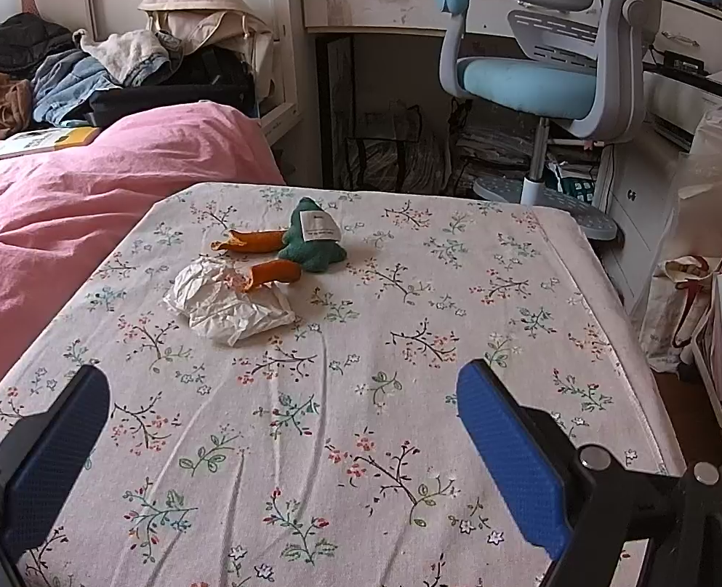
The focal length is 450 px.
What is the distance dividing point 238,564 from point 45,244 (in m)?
0.385

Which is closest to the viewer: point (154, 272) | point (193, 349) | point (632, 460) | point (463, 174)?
point (632, 460)

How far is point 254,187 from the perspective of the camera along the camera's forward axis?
537mm

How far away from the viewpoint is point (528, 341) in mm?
340

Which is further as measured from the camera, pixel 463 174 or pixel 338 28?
pixel 463 174

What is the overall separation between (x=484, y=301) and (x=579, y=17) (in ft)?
1.940

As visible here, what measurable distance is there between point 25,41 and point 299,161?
2.996 feet

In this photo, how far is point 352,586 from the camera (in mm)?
190

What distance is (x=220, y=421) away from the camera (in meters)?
0.271

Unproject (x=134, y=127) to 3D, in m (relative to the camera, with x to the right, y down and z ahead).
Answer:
(-0.372, -0.274, 0.639)

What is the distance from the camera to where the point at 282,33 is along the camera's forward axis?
94.4cm

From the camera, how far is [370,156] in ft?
4.501

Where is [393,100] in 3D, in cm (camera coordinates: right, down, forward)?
(13.8, -69.8, 153.7)

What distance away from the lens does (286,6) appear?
2.957 ft

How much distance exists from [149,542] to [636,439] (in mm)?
305

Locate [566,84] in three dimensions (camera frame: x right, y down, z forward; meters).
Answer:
(0.355, -0.328, 0.628)

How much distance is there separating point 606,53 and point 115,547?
801mm

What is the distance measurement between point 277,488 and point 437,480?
0.091 metres

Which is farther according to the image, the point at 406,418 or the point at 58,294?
the point at 58,294

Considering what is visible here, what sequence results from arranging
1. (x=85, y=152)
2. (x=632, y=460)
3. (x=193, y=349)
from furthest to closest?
(x=85, y=152) > (x=193, y=349) > (x=632, y=460)

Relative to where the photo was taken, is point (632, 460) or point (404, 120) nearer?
point (632, 460)

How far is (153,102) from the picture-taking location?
2.405 ft

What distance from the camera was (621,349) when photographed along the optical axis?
1.065ft
